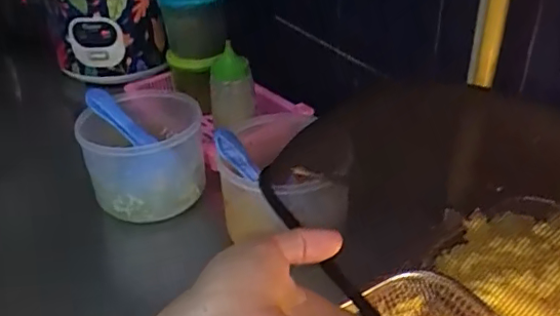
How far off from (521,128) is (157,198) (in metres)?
0.477

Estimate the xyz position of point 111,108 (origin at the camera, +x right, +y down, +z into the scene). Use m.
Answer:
(-0.238, -0.070, 0.807)

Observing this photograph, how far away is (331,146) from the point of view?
1.772ft

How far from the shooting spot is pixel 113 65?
3.615 feet

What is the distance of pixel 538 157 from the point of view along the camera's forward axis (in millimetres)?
687

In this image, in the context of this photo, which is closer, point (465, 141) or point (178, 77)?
point (465, 141)

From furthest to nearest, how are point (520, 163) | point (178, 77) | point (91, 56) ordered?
1. point (91, 56)
2. point (178, 77)
3. point (520, 163)

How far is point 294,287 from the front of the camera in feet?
0.936

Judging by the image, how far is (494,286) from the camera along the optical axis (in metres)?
0.540

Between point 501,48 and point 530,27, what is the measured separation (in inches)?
1.53

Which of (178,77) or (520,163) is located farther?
(178,77)

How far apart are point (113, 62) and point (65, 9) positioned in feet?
0.432

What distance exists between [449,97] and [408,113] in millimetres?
55

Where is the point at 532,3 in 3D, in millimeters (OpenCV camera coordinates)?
(258, -158, 585)

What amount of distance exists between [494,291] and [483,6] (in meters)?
0.300

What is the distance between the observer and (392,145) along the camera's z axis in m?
0.603

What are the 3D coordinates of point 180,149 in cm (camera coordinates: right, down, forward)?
(-12.7, -1.1, 72.7)

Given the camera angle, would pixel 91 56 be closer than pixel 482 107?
No

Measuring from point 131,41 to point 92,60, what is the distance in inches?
4.33

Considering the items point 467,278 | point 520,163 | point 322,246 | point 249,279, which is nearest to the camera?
point 249,279

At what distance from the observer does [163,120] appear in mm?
876

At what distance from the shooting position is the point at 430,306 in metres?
0.568

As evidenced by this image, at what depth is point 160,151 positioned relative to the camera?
2.350ft
